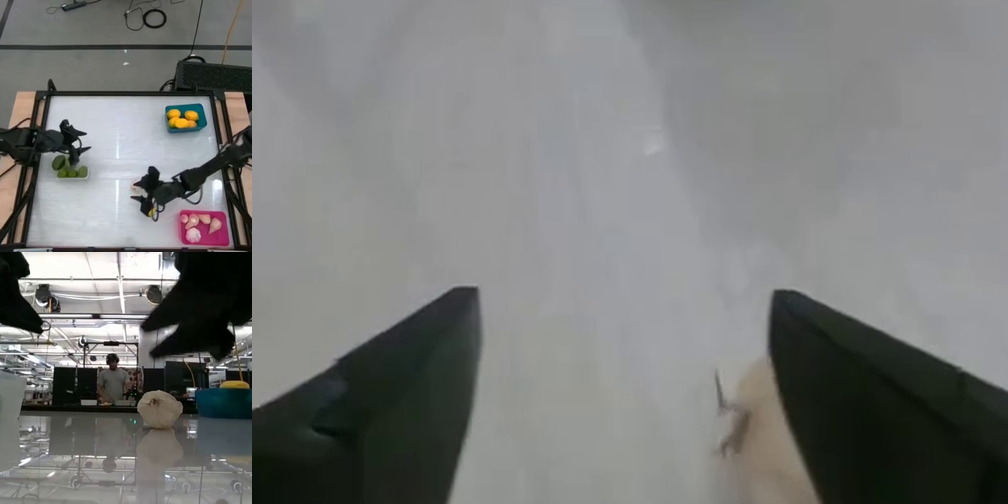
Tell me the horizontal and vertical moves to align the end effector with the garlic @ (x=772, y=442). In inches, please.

Right by 1.2 inches / down by 1.5 inches.

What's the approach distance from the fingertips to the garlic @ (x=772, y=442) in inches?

0.4 inches.

